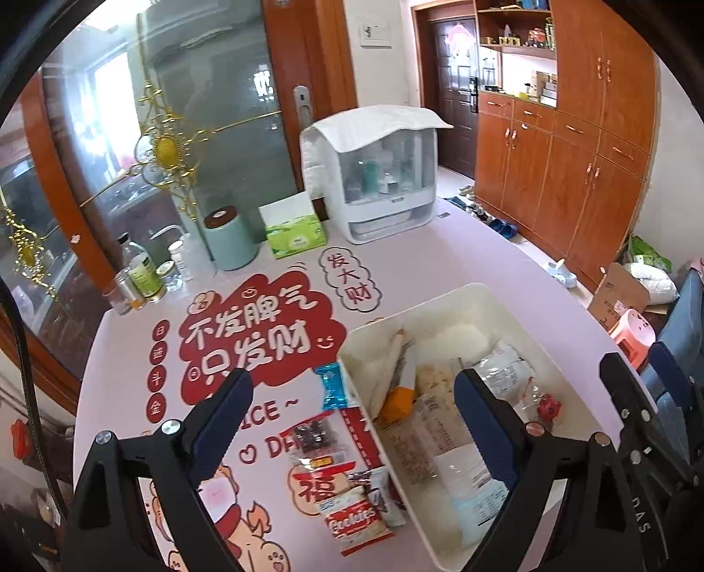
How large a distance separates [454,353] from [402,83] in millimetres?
679

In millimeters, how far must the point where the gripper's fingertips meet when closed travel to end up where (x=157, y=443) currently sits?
94

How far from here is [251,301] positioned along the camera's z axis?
1.774 ft

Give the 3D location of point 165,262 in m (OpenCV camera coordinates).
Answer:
(-0.484, -0.094, 0.587)

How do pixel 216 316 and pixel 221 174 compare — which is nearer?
pixel 216 316

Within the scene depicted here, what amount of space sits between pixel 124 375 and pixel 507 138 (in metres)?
2.383

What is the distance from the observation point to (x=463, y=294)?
385 mm

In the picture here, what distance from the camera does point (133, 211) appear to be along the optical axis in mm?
509

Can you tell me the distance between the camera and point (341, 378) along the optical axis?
37.4cm

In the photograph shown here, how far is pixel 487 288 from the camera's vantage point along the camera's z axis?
37.1 centimetres

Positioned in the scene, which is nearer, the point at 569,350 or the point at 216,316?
the point at 569,350

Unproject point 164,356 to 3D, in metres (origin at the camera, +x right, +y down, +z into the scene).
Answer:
(-0.384, 0.119, 0.457)

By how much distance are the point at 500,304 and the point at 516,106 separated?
1868mm

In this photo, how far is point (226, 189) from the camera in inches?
23.91

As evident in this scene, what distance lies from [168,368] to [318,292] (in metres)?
0.347

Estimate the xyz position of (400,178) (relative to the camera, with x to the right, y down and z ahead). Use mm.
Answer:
(111, -267, 554)

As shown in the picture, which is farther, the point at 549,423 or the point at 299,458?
the point at 299,458

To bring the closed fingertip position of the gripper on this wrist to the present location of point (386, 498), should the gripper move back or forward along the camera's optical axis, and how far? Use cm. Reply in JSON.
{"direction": "forward", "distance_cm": 12.1}

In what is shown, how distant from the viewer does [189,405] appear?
378mm

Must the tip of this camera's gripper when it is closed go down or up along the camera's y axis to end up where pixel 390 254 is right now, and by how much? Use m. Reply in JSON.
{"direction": "up", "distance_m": 0.135}

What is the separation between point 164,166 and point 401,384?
686mm

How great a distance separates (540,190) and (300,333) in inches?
75.08

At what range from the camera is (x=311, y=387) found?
1.285 ft

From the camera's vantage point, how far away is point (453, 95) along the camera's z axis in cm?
219.5

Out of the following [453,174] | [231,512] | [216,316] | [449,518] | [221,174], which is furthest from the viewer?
[453,174]

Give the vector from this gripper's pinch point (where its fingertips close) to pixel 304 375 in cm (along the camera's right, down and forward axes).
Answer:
(-7.1, 8.6, 27.7)

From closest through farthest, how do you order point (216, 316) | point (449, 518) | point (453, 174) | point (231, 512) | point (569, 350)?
point (449, 518) < point (231, 512) < point (569, 350) < point (216, 316) < point (453, 174)
